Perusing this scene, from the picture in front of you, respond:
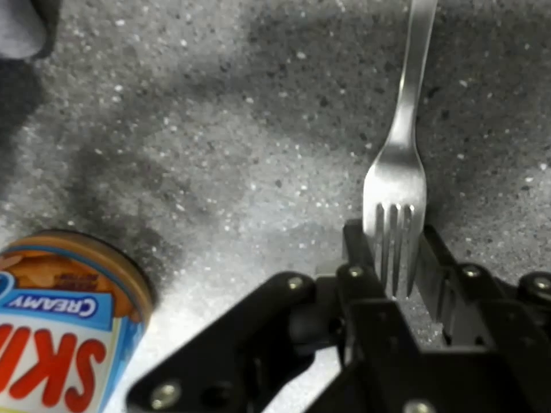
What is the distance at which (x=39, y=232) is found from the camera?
19.9 centimetres

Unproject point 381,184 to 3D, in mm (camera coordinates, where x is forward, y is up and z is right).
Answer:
(155, 8, 40)

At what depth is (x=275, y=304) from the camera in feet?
0.360

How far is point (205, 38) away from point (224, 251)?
0.089 m

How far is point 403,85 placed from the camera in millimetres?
138

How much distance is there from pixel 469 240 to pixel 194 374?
0.411 ft

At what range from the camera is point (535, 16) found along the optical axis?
0.122 m

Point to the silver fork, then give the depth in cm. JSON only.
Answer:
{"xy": [397, 174], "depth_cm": 15.3}

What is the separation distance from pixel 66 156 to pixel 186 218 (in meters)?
0.053

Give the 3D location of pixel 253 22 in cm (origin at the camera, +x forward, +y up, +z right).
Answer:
(13.9, 6.0, -0.7)

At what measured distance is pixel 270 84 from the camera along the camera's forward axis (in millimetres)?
148

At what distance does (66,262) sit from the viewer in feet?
0.588

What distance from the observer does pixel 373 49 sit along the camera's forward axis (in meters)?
0.136

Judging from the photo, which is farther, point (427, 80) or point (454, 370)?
point (427, 80)

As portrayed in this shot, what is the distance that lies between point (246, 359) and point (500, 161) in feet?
0.375

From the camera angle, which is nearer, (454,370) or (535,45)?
(454,370)

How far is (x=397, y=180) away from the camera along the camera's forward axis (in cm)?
15.4
